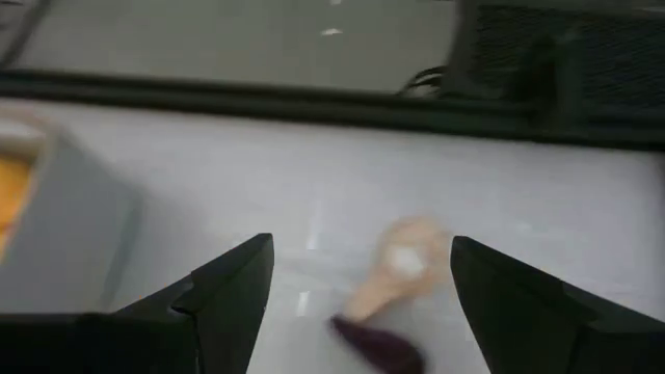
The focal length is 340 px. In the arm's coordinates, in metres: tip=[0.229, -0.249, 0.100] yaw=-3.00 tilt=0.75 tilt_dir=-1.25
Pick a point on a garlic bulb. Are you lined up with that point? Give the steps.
Garlic bulb: pixel (405, 260)
Spot straight below the gripper: (379, 276)
Error right in the image ≈ 0.014 m
Error up in the image ≈ 0.006 m
Image right, in the arm's axes = (cos(yaw), sin(yaw)) = (cos(-3.00), sin(-3.00)) = (-0.990, -0.141)
Image up, in the arm's axes = (-sin(yaw), cos(yaw)) = (0.141, -0.990)
Move = error right * image right + error up * image up = 0.014 * (-0.990, -0.141) + 0.006 * (0.141, -0.990) = (-0.013, -0.008) m
Target = tip + move = (0.229, -0.249) + (-0.013, -0.008) = (0.216, -0.257) m
Distance to move = sqrt((-0.013)^2 + (-0.008)^2) = 0.015 m
Lined up (within 0.02 m)? 0.015 < 0.02, so yes
